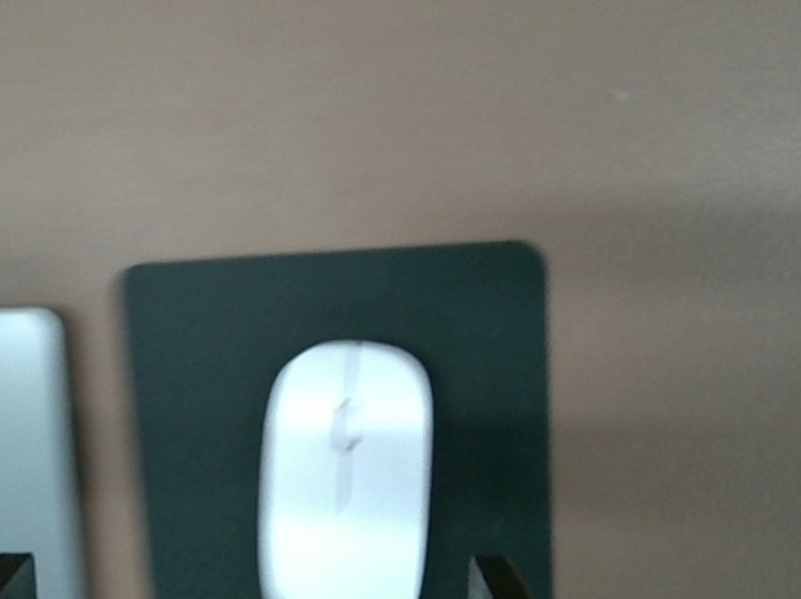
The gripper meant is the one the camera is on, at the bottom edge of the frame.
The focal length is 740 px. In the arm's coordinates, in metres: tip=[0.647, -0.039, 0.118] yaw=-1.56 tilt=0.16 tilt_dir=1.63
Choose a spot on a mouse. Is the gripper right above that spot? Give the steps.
Mouse: pixel (345, 489)
Going straight down, the gripper lands at: (319, 457)
Error right in the image ≈ 0.010 m
Error up in the image ≈ -0.012 m
Image right, in the arm's axes = (cos(yaw), sin(yaw)) = (cos(-1.56), sin(-1.56)) = (0.011, -1.000)
Image up, in the arm's axes = (-sin(yaw), cos(yaw)) = (1.000, 0.011)
Move = error right × image right + error up × image up = 0.010 × (0.011, -1.000) + (-0.012) × (1.000, 0.011) = (-0.012, -0.010) m
Goal = tip + move = (0.647, -0.039) + (-0.012, -0.010) = (0.635, -0.049) m
Distance to move = √((-0.012)² + (-0.010)²) = 0.016 m
Lined up (within 0.02 m)? 0.016 < 0.02, so yes
